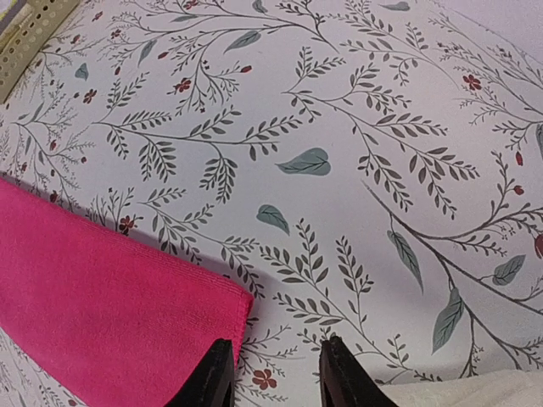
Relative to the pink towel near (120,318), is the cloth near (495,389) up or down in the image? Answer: down
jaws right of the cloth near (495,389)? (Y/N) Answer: N
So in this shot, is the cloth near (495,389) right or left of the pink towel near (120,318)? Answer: right
